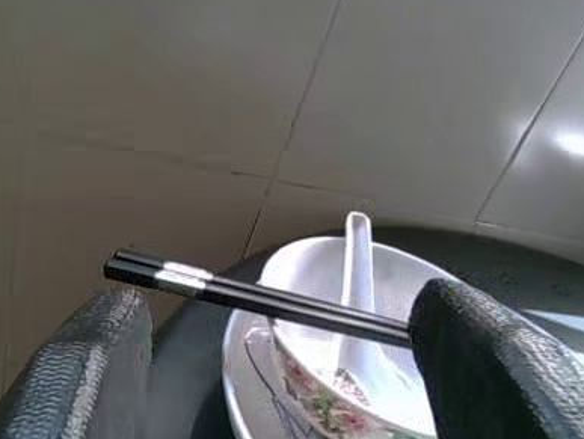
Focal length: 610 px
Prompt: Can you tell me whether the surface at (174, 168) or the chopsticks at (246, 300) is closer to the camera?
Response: the chopsticks at (246, 300)

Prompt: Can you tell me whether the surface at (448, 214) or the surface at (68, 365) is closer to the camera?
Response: the surface at (68, 365)

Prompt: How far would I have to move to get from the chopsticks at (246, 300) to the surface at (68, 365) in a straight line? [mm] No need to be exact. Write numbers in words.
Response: one hundred ninety millimetres

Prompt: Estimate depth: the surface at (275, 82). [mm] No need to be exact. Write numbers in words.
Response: four hundred thirty-four millimetres

